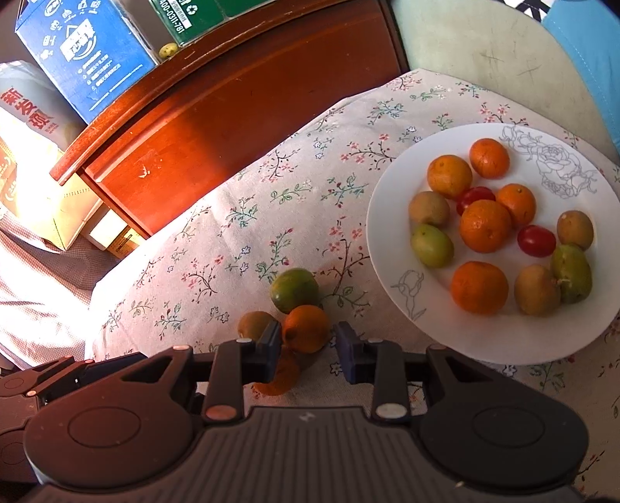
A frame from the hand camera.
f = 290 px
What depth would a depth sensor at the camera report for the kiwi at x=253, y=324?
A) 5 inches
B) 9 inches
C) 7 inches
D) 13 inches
C
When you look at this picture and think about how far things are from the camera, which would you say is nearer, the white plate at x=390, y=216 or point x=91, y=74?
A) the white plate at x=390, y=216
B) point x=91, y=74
A
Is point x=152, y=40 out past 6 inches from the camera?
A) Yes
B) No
A
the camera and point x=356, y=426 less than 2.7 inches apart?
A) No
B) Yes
B
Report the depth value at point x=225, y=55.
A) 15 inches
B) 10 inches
B
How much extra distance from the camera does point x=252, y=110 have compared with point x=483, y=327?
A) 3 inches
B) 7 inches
B
